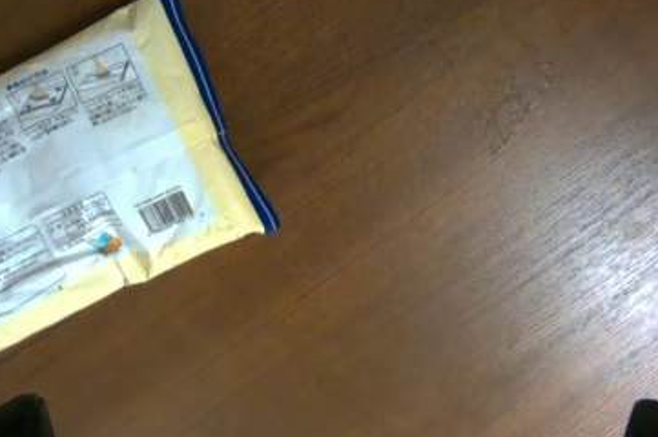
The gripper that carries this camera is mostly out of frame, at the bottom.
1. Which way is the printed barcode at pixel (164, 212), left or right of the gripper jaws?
Left.
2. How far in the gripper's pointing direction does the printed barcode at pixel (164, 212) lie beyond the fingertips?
20.5 centimetres.
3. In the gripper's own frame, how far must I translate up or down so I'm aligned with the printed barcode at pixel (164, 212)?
Down 5.5 centimetres.
